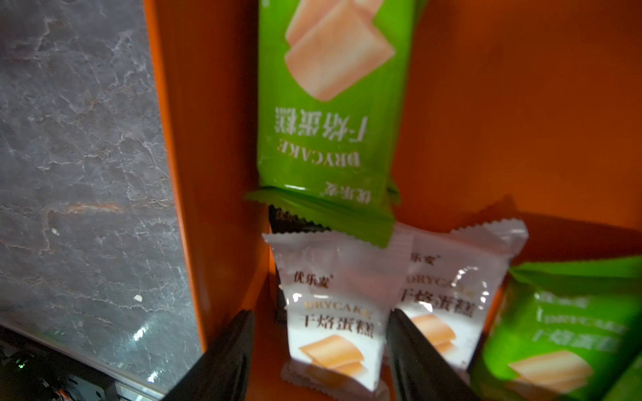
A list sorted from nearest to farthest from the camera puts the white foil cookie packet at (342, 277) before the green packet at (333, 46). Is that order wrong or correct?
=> wrong
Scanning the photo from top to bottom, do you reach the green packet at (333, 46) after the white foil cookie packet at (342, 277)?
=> no
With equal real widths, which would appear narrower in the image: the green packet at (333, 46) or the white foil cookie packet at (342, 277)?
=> the white foil cookie packet
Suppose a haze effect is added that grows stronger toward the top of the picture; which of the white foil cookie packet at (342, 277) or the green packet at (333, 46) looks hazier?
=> the green packet
